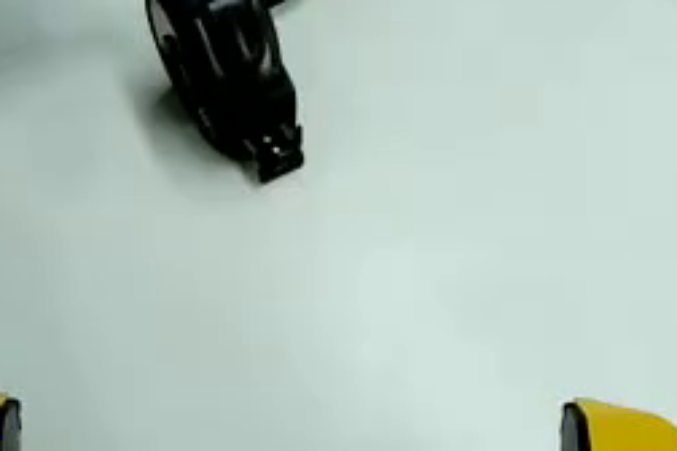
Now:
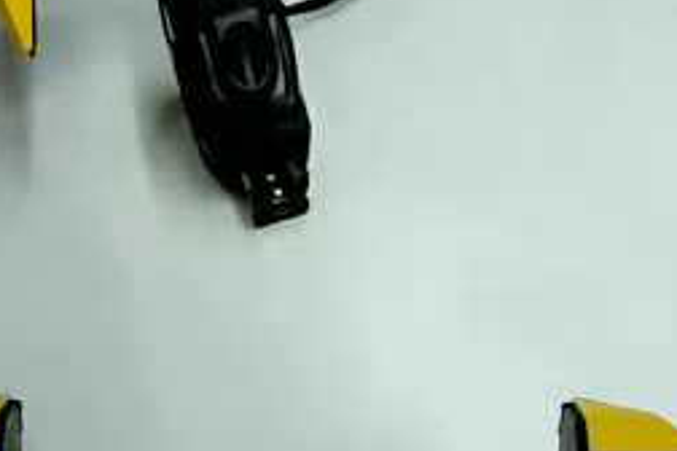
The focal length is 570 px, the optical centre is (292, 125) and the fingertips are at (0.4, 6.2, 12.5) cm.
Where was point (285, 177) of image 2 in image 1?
[280, 137]
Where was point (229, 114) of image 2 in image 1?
[226, 88]
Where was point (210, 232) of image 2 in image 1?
[217, 192]
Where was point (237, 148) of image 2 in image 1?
[236, 117]
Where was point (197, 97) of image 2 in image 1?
[195, 78]
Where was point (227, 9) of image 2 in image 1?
out of view
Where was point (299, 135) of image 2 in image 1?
[287, 100]
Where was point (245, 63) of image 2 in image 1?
[240, 38]
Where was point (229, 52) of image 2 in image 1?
[224, 31]
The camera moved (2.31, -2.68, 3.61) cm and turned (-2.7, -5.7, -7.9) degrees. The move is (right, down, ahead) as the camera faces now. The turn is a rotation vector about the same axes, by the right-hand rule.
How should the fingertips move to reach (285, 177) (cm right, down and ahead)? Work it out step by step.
In image 1: (280, 137)
Lens distortion: small
Without the rotation = (280, 137) rotated by (2.7, 5.7, 7.9) degrees = (337, 112)
Disparity in y = 112 − 177 = -65 px
Pixels from centre = 112 − 125 = -13 px
Depth = (focal length × move down − pixels from centre × move ahead) / disparity = (570 × (-2.68) − (-13) × 3.61) / (-65) = (-1527.6 − (-46.93)) / (-65) = -1480.67 / (-65) = 22.8 cm
Right of the camera = (x − centre x) × depth / focal length = (285 − 292) × 22.8 / 570 = -0.3 cm
Down from the camera = (y − centre y) × depth / focal length = (177 − 125) × 22.8 / 570 = 2.1 cm
From the fingertips = (right, down, depth) − fingertips = (-0.3, 2.1, 22.8) − (0.4, 6.2, 12.5) = (-0.7, -4.1, 10.3) cm
Would closing now pinch that exact spot? no
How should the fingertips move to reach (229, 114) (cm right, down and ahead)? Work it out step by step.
In image 1: (226, 88)
Lens distortion: small
Without the rotation = (226, 88) rotated by (2.7, 5.7, 7.9) degrees = (290, 56)
Disparity in x = 290 − 229 = 61 px
Pixels from centre = 290 − 292 = -2 px
Depth = (focal length × move right − pixels from centre × move ahead) / disparity = (570 × 2.31 − (-2) × 3.61) / 61 = (1316.7 − (-7.22)) / 61 = 1323.92 / 61 = 21.7 cm
Right of the camera = (x − centre x) × depth / focal length = (229 − 292) × 21.7 / 570 = -2.4 cm
Down from the camera = (y − centre y) × depth / focal length = (114 − 125) × 21.7 / 570 = -0.4 cm
From the fingertips = (right, down, depth) − fingertips = (-2.4, -0.4, 21.7) − (0.4, 6.2, 12.5) = (-2.8, -6.6, 9.2) cm
Would closing now pinch that exact spot? no
